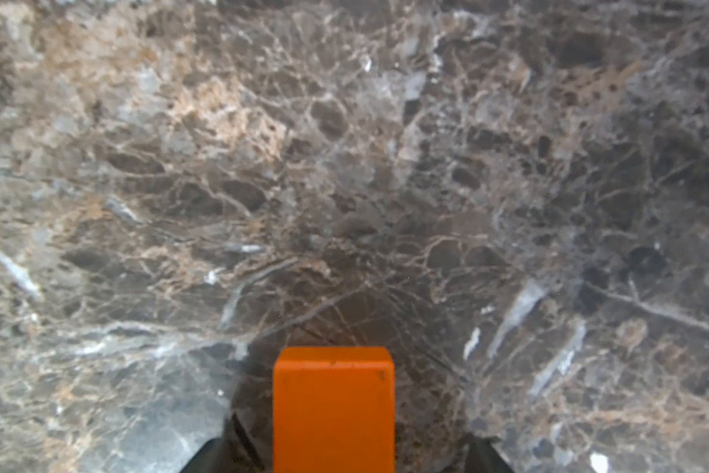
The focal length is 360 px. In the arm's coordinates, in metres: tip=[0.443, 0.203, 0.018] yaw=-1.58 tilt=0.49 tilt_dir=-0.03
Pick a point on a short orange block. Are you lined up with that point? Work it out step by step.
Short orange block: pixel (332, 450)
Going straight down, the gripper lands at: (344, 456)
Gap right in the picture ~ -0.004 m
Gap up in the picture ~ 0.007 m
Picture right, in the arm's axes = (cos(yaw), sin(yaw)) = (cos(-1.58), sin(-1.58)) = (-0.009, -1.000)
Picture up, in the arm's axes = (-sin(yaw), cos(yaw)) = (1.000, -0.009)
Move = gap right * picture right + gap up * picture up = -0.004 * (-0.009, -1.000) + 0.007 * (1.000, -0.009) = (0.007, 0.004) m
New position = tip + move = (0.443, 0.203) + (0.007, 0.004) = (0.450, 0.207) m
Length of the move = sqrt(0.007**2 + 0.004**2) = 0.008 m
Lined up (within 0.02 m)? 0.008 < 0.02, so yes
